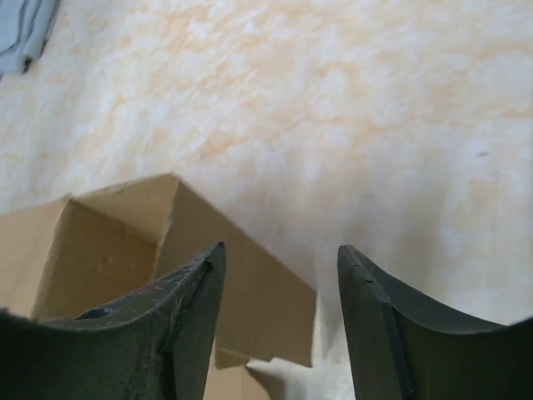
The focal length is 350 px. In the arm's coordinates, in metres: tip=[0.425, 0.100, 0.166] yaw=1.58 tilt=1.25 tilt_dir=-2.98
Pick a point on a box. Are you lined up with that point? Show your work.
Box: at (76, 252)
Spot straight below the gripper: (359, 291)
Error right in the image ~ -0.096 m
Error up in the image ~ 0.005 m
Image right, in the arm's axes = (cos(yaw), sin(yaw)) = (cos(1.58), sin(1.58)) = (-0.009, 1.000)
Image up, in the arm's axes = (-sin(yaw), cos(yaw)) = (-1.000, -0.009)
Move = error right * image right + error up * image up = -0.096 * (-0.009, 1.000) + 0.005 * (-1.000, -0.009) = (-0.004, -0.096) m
Target = tip + move = (0.425, 0.100) + (-0.004, -0.096) = (0.421, 0.004) m
Length of the move = sqrt((-0.004)**2 + (-0.096)**2) = 0.096 m
Lined up (within 0.02 m)? 0.096 >= 0.02, so no
